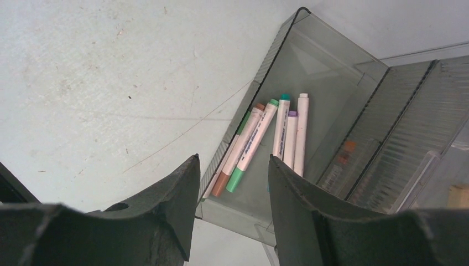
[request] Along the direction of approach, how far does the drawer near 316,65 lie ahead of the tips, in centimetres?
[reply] Approximately 17.1 centimetres.
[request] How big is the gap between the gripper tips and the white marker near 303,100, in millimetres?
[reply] It measures 168 millimetres.
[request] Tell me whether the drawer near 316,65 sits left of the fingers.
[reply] No
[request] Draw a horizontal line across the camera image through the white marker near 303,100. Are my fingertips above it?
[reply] No.
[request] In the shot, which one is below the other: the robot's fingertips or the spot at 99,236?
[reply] In the shot, the spot at 99,236 is below the robot's fingertips.
